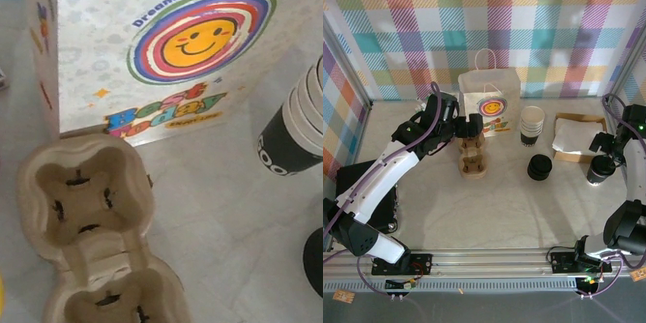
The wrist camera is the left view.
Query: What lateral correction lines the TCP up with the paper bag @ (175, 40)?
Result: left by 0.002 meters
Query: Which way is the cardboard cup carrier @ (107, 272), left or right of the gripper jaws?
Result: left
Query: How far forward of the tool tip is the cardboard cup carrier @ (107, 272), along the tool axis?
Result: around 0.153 meters
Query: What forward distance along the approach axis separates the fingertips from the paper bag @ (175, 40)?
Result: around 0.204 meters
